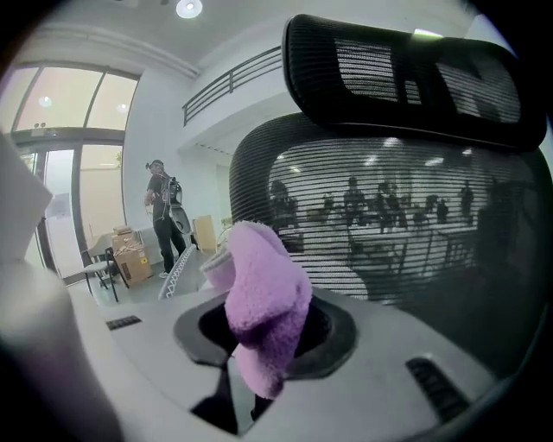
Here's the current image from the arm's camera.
Prompt: How much distance separates the camera from point column 174, row 151, in metres? Tell me briefly.
Response: Roughly 2.20 m from the viewpoint.

Prompt: Could you work out the distance between point column 255, row 98 and point column 230, row 155, in metres? Tell me briefly.
Response: Around 2.54 m, point to point.

Prompt: How far away from the viewer does point column 230, row 155 sit, in metres? Tell me briefly.
Response: It's 3.65 m away.

Prompt: Say the depth of point column 178, row 160. [metres] Tell me briefly.
Response: About 2.32 m.

Prompt: What is the range offset of point column 201, row 154 behind point column 255, row 98, in metres? Tell me briefly.
Response: Point column 201, row 154 sits 1.46 m further back.

Prompt: Any idea how far point column 175, row 176 is from point column 174, row 151, in metres? Tell me briefly.
Response: I get 0.55 m.

Prompt: Where along the depth axis is point column 213, row 205, counting from the camera, in metres? Tell me briefly.
Response: About 3.32 m from the camera.

Prompt: At what distance from the camera does point column 175, row 176 appear, in metres? Tell me briefly.
Response: 2.33 m, roughly.

